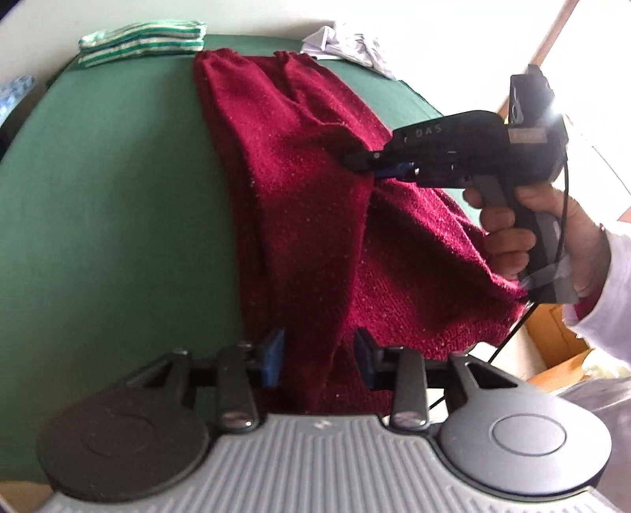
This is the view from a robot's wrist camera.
Q: Please report the distance between the lens and the point at column 159, row 215. Use centimeters. Roughly is fine.
A: 19 centimetres
Q: distance from camera to the dark red knitted sweater near column 299, row 189? Use centimeters. Roughly is fine.
A: 21 centimetres
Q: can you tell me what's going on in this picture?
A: a hand holding a black gripper device is reaching over a dark red knitted cloth on a green surface, with a couple of other folded fabrics behind it and another gripper in the foreground.
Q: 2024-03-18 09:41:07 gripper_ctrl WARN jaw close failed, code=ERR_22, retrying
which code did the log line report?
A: the log line reported ERR_22.
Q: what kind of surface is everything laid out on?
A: it's all on a smooth green surface.
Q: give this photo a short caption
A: handheld gripper working on dark red knitwear
